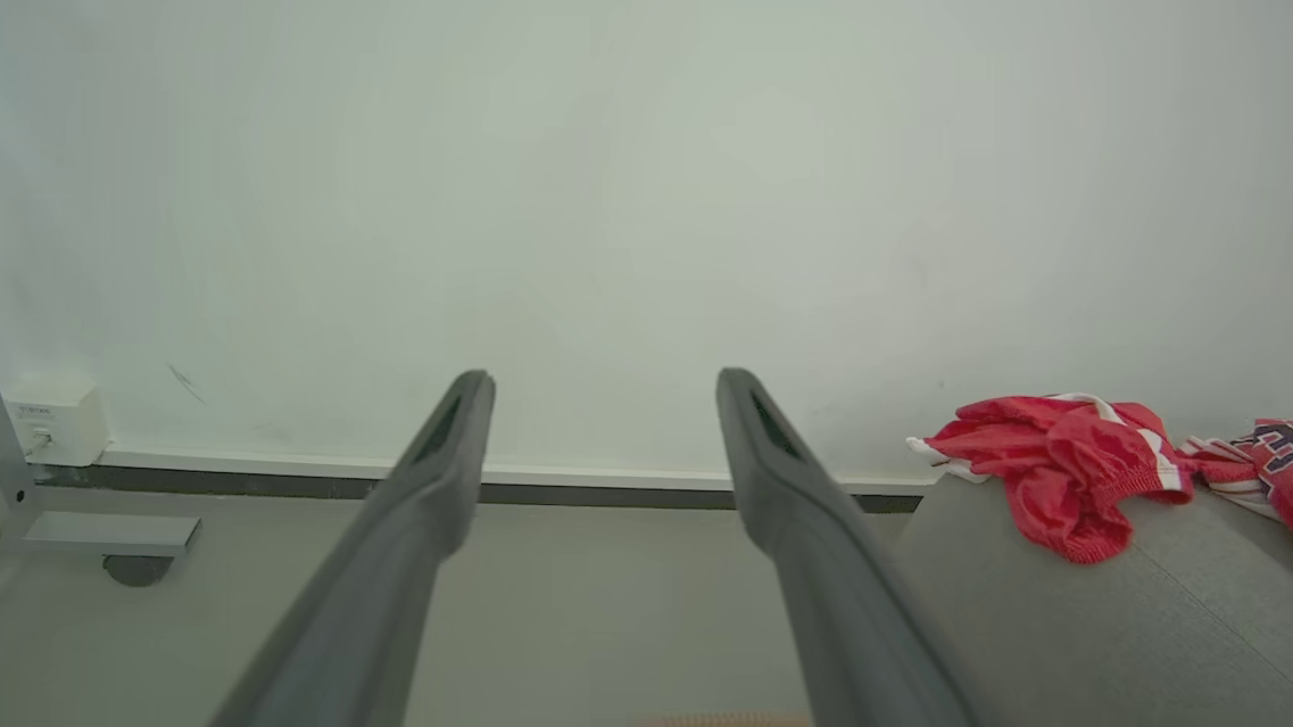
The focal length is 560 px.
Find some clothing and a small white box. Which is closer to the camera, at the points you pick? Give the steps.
Clothing: pixel (1077, 452), depth ≈ 48.5 cm
Small white box: pixel (57, 412), depth ≈ 62.4 cm
Depths: 48.5 < 62.4
Closer: clothing
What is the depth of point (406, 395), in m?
0.729
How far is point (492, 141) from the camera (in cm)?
59.6
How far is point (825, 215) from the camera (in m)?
0.685
